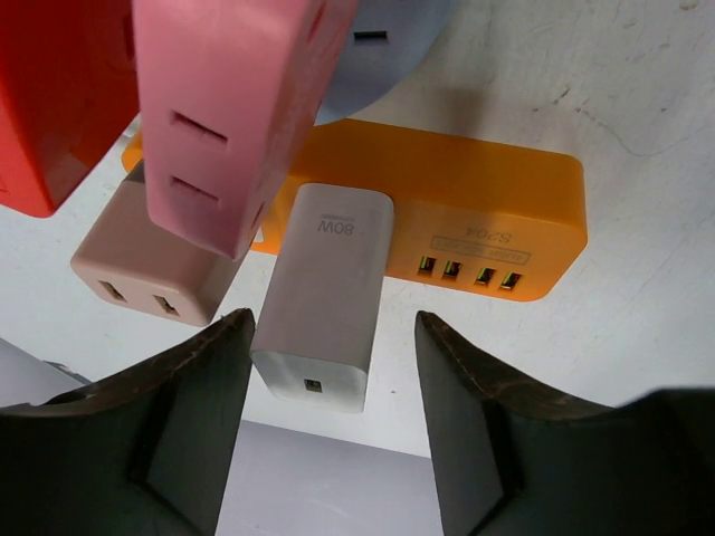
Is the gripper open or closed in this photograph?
The gripper is open.

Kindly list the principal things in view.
Orange strip with ports, white 80W block, pink, beige, red and bluish-grey objects, black gripper fingers

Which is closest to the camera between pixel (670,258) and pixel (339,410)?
Pixel (339,410).

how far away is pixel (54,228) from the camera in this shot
Around 270 mm.

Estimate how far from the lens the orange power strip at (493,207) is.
Around 133 mm.

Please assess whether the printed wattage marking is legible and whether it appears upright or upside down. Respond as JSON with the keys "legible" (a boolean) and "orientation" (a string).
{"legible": true, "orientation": "upside down"}

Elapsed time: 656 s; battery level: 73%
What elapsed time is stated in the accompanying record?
The stated elapsed time is 656 s.

